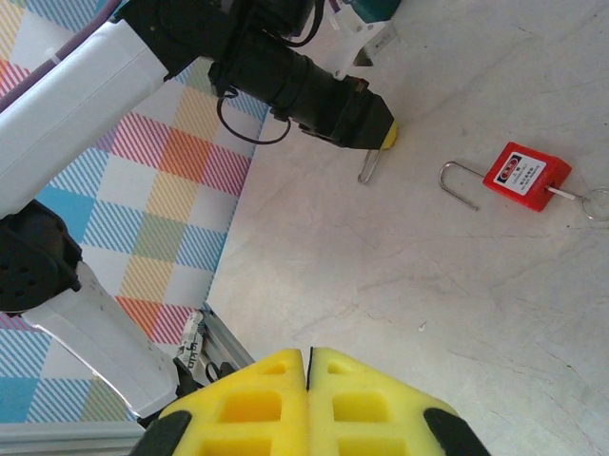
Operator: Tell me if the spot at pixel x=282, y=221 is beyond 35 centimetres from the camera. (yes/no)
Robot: Yes
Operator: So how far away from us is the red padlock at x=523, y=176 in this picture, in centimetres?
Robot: Roughly 27.7 centimetres.
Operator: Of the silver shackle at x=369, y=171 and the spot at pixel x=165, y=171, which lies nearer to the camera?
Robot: It's the silver shackle at x=369, y=171.
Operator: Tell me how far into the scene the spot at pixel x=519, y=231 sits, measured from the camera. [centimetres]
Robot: The spot at pixel x=519, y=231 sits about 28.9 centimetres away.
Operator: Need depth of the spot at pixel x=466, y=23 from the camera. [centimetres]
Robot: Depth: 38.8 centimetres.
